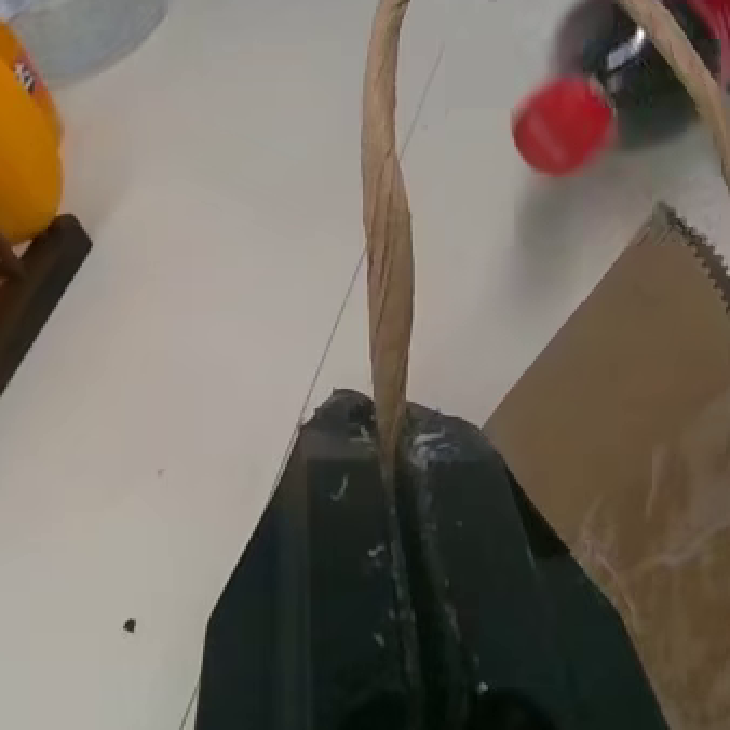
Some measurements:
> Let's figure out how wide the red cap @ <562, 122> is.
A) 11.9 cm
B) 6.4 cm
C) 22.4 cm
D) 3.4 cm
D) 3.4 cm
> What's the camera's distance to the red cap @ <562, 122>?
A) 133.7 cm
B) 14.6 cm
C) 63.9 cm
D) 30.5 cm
D) 30.5 cm
